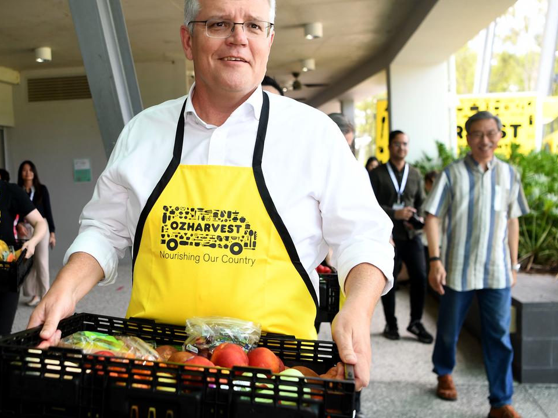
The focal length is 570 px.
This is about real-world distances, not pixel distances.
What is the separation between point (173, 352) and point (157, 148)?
22.9 inches

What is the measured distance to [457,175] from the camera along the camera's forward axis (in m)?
4.20

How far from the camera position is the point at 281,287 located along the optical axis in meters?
1.52

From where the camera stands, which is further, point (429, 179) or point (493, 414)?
point (429, 179)

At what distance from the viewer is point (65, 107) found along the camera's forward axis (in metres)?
10.7

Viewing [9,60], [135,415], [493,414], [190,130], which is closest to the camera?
[135,415]

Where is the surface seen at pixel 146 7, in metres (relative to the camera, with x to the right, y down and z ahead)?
(-1.69, -2.57, 7.16)

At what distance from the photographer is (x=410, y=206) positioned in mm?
5870

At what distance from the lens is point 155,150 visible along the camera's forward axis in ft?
5.34

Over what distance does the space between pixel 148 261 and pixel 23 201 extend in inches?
127

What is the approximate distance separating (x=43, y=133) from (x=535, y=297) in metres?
9.30

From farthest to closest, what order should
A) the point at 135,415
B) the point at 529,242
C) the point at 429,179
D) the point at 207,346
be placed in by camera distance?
the point at 429,179
the point at 529,242
the point at 207,346
the point at 135,415

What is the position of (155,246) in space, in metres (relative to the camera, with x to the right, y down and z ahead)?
(-0.33, 0.10, 1.52)

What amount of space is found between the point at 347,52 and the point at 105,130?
8.04 metres

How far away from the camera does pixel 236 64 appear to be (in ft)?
5.01

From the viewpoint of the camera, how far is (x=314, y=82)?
15.3 meters

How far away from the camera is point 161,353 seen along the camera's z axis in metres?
1.42

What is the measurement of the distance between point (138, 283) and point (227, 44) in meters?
0.70

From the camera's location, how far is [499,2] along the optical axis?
6891 mm

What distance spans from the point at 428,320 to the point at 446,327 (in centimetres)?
229

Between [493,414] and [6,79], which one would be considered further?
[6,79]

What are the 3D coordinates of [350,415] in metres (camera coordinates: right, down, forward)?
(0.13, 0.37, 1.01)

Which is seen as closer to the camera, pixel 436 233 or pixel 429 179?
pixel 436 233
